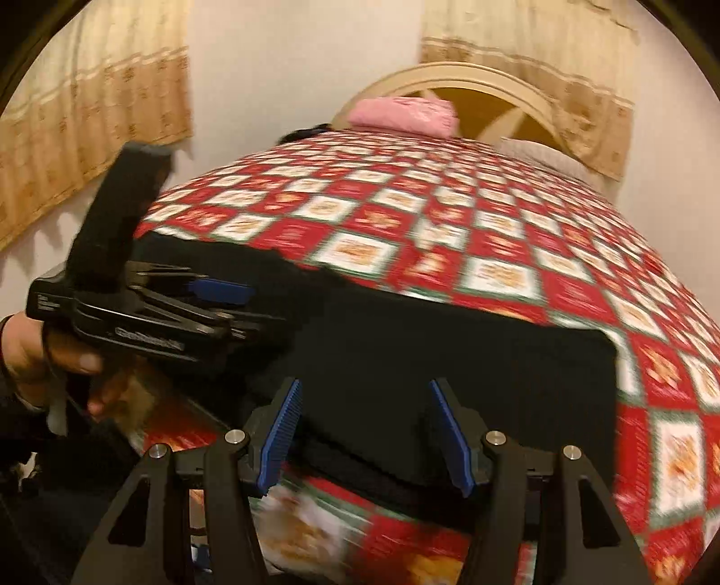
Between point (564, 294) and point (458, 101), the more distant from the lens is point (458, 101).
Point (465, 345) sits 171 mm from the camera.
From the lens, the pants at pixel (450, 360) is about 163 mm away.
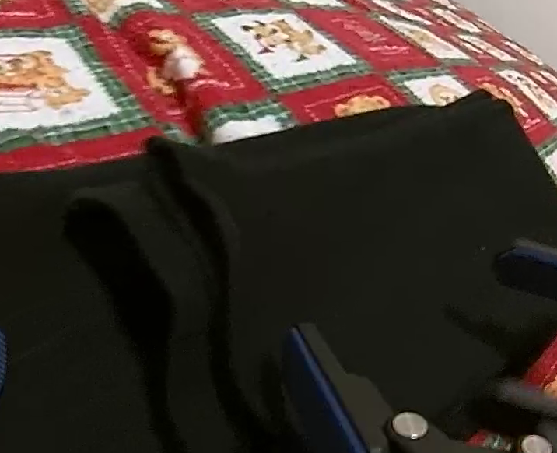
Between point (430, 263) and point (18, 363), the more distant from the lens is point (430, 263).
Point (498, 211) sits 228 mm from the camera.
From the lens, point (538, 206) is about 252 mm away.
